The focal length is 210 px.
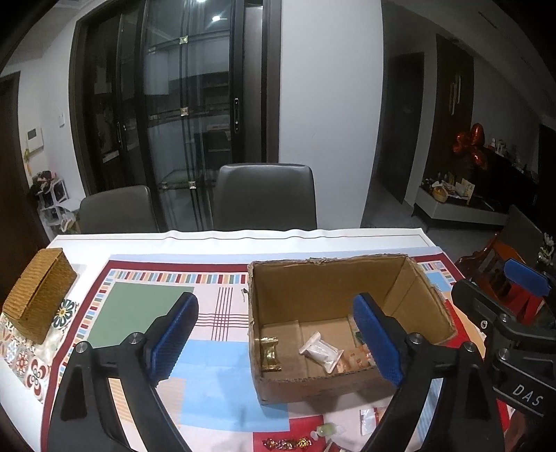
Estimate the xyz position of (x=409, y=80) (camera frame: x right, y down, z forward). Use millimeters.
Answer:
(1706, -1978, 1763)

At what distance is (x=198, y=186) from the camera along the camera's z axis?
1371 millimetres

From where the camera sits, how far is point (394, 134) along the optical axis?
2447 millimetres

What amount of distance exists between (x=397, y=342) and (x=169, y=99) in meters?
1.473

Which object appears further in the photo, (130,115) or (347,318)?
(130,115)

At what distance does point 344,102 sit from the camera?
3.151ft

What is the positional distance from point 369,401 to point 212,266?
0.413m

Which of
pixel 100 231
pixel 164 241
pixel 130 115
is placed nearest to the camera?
pixel 164 241

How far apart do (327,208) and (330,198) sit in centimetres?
7.7

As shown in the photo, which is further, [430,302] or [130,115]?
[130,115]

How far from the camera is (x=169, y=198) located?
141.6 centimetres

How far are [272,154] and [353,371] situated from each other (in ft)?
3.793

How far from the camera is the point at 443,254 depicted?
0.501 metres

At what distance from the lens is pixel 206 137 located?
1.178 metres

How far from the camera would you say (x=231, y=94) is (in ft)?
3.310

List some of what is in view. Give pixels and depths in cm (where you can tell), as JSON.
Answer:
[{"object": "open cardboard box", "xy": [334, 278], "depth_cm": 28.0}, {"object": "woven wicker box", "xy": [38, 296]}, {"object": "green candy", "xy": [325, 431]}, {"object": "clear packet", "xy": [368, 417]}, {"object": "gold wrapped snack", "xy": [269, 353], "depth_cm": 28.7}, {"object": "white packet", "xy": [321, 351], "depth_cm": 27.3}]

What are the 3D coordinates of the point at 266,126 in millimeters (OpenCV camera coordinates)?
(-49, -601, 1055)

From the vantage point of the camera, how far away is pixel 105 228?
0.589m
